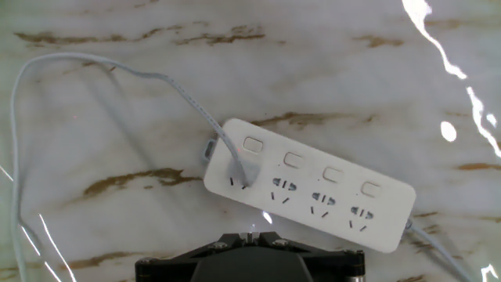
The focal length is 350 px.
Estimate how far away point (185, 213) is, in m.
0.353
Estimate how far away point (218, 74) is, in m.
0.352
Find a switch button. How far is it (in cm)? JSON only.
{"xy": [252, 145], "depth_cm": 33.1}
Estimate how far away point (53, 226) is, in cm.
33.4
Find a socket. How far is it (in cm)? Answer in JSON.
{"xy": [314, 184], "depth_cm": 34.1}
